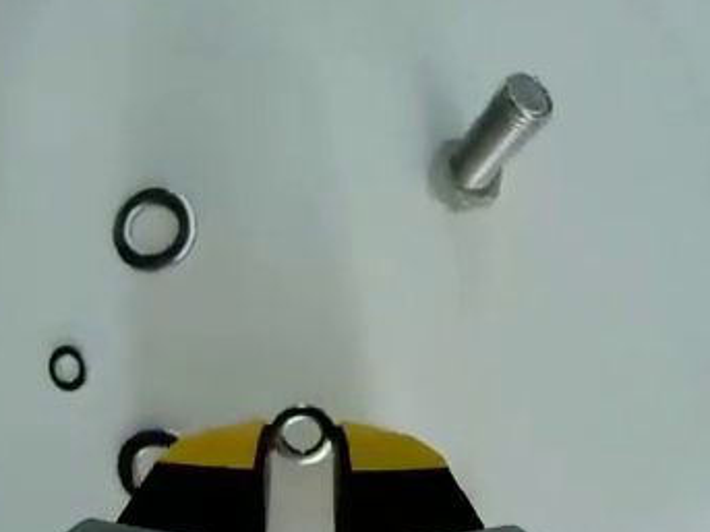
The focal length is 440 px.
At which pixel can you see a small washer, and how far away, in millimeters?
(303,437), 122 millimeters

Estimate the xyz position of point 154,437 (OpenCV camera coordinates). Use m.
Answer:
(-0.072, 0.065, 0.142)

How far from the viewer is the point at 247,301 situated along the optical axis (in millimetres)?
161

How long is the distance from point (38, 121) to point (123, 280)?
9.8 cm

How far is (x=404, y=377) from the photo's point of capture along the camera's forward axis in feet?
0.537

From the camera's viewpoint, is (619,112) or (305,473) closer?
(305,473)

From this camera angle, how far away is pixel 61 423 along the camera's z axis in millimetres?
138

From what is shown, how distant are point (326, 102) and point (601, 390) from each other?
0.597 ft

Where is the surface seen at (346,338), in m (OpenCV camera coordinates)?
(-0.003, 0.027, 0.164)

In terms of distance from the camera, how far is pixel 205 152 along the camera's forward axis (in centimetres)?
17.2

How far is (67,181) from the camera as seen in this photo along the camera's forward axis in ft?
0.524

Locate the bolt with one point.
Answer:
(495, 137)

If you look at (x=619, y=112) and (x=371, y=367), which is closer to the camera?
(x=371, y=367)

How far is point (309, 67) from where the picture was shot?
0.620 feet

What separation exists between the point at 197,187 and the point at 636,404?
0.227 metres

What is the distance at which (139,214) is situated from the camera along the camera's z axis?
161 millimetres

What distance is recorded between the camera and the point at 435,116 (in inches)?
7.57

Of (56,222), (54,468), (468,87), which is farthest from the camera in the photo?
(468,87)

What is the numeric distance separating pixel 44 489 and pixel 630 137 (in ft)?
1.114
